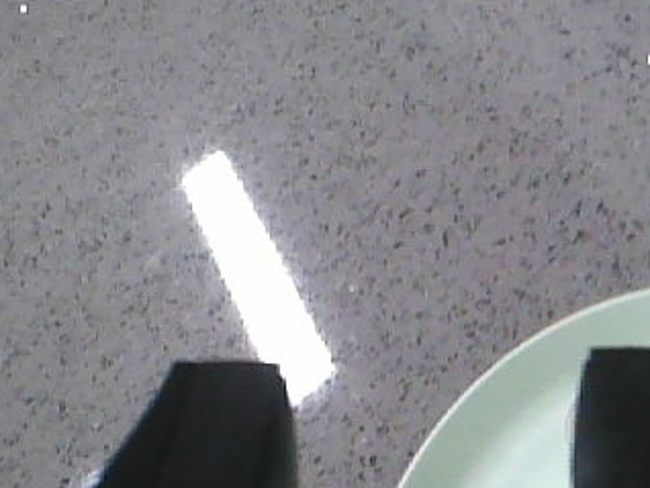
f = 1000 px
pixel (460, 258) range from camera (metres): 0.354
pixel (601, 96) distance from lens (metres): 0.362
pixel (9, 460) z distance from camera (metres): 0.410
